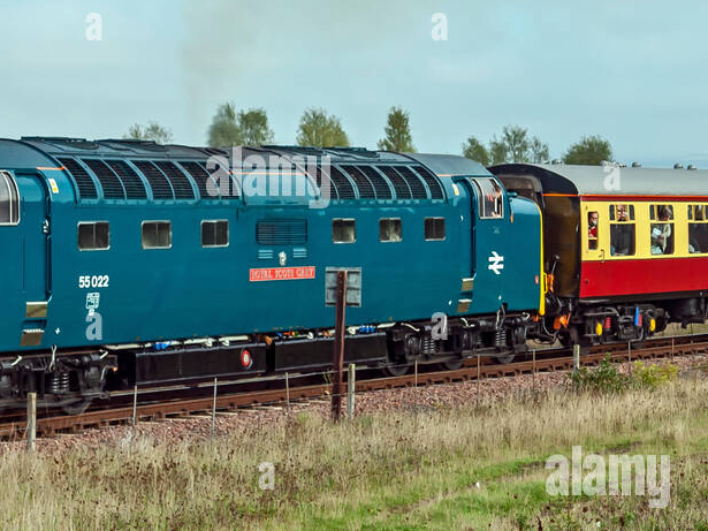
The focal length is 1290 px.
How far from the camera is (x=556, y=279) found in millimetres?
31289

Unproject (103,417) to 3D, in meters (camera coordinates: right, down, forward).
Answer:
(-4.02, 2.43, 20.43)

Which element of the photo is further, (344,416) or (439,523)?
(344,416)

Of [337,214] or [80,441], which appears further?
[337,214]

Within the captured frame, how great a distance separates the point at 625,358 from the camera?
30097 mm

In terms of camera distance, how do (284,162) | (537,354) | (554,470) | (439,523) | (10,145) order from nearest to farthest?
1. (439,523)
2. (554,470)
3. (10,145)
4. (284,162)
5. (537,354)

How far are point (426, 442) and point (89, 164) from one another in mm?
7200

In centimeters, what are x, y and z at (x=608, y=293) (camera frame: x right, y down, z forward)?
(616, 66, 3178)

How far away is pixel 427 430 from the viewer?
19517mm

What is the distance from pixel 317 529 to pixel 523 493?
3025 mm

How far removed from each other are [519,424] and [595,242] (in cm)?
1159

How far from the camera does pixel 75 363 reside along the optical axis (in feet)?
68.7

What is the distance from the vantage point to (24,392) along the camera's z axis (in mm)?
20548

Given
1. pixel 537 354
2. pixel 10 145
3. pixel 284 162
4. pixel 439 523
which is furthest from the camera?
pixel 537 354

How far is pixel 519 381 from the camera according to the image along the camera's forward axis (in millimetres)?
26797

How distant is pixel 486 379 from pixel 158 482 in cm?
1299

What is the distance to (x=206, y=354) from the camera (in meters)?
23.1

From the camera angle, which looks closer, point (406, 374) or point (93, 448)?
point (93, 448)

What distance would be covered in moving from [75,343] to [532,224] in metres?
12.8

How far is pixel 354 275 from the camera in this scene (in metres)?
23.1

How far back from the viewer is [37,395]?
20811 millimetres

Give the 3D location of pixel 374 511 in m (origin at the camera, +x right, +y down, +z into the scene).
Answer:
(0.23, 2.82, 14.83)

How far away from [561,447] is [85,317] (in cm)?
773
